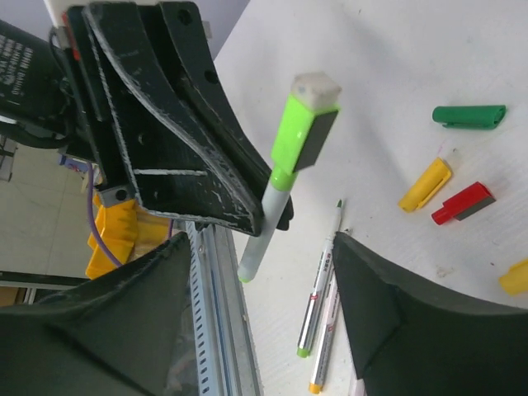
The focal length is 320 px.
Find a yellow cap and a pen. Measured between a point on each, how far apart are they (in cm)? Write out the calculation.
Yellow cap: at (437, 175), depth ≈ 21.0 cm
Pen: at (314, 305), depth ≈ 26.9 cm
Difference in the image plane ≈ 12.7 cm
Depth difference = 26.9 - 21.0 = 5.9 cm
Straight-line distance = √(difference in the image plane² + depth difference²) = √(12.7² + 5.9²) = 14.0 cm
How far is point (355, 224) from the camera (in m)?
0.263
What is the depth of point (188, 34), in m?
0.156
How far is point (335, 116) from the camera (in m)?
0.098
